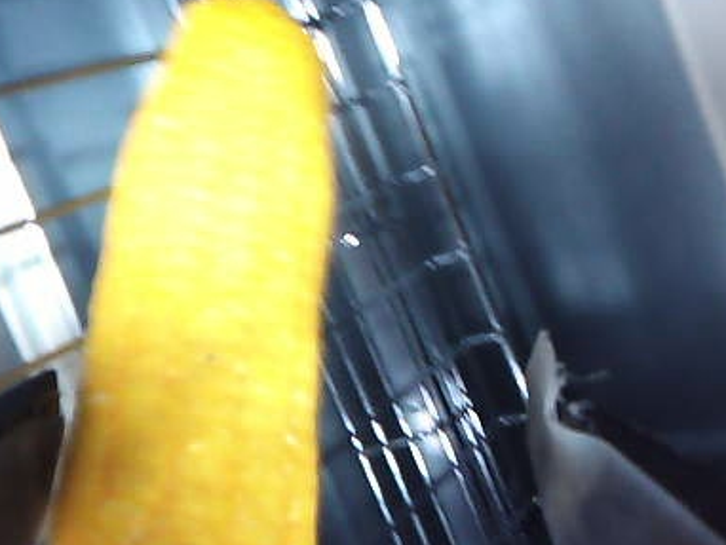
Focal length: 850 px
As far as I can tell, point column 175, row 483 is 112mm from the camera.
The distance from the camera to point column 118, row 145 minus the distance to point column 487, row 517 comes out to -51mm.
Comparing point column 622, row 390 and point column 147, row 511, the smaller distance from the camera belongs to point column 147, row 511.
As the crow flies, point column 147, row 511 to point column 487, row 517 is 196mm.
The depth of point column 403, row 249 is 288mm.
